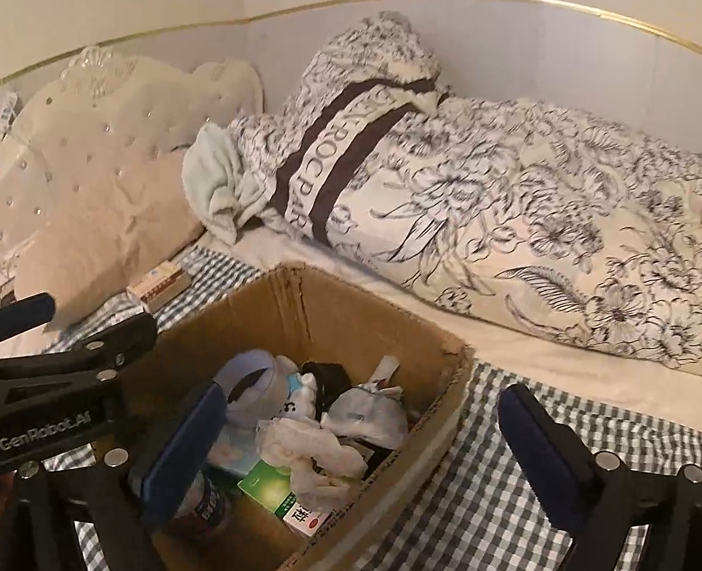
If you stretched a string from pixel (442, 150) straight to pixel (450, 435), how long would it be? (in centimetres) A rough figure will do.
~41cm
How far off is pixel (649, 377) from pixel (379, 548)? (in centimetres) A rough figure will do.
~43cm
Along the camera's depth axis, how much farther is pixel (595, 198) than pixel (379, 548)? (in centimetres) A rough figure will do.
~21cm
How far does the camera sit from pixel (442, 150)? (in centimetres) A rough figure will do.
~51cm
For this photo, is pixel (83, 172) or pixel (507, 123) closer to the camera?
pixel (507, 123)
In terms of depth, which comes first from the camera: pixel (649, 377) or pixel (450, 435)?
pixel (450, 435)
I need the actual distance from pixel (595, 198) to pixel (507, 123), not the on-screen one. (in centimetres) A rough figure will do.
~22cm
